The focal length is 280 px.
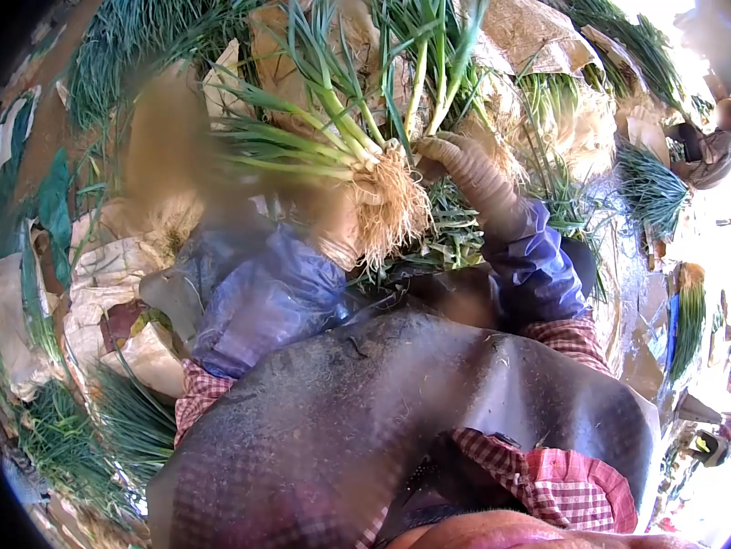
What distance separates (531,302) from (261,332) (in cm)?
32.8

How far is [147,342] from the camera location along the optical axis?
1.971 feet

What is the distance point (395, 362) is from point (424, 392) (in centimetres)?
3.8

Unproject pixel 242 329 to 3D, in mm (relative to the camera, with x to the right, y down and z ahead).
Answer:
(-135, 60, 281)

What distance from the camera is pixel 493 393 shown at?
17.1cm

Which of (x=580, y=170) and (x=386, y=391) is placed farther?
(x=580, y=170)

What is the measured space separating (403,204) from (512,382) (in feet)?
0.663

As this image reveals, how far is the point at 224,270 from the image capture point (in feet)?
1.062

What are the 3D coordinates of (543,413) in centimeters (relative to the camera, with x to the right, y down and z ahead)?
(12.9, 10.3, 15.6)

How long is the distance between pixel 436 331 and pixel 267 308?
0.589ft

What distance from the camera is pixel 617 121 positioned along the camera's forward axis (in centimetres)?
82.4

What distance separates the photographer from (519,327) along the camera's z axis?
0.350m

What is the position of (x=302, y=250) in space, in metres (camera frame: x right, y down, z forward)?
(-0.069, -0.026, 0.300)

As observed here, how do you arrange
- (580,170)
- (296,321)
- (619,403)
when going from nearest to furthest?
1. (619,403)
2. (296,321)
3. (580,170)

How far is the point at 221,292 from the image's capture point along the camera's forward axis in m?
0.286

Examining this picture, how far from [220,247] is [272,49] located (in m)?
0.464

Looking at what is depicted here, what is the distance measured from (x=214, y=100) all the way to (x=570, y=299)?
855 mm

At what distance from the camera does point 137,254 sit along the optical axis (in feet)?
2.207

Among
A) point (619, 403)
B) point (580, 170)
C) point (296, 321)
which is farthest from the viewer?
point (580, 170)

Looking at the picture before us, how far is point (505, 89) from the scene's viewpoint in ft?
1.695

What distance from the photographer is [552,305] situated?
30.0cm

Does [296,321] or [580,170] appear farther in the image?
[580,170]
